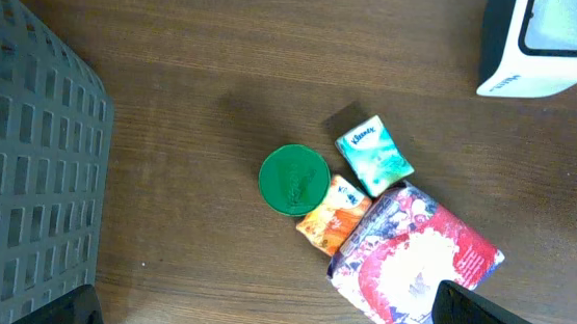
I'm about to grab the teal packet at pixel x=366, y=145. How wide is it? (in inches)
1.9 inches
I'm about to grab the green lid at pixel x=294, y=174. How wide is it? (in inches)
2.5 inches
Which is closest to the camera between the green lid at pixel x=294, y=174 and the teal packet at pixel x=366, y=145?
the green lid
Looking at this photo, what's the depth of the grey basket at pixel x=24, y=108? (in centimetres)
24.0 centimetres
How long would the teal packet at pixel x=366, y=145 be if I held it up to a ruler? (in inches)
2.8 inches
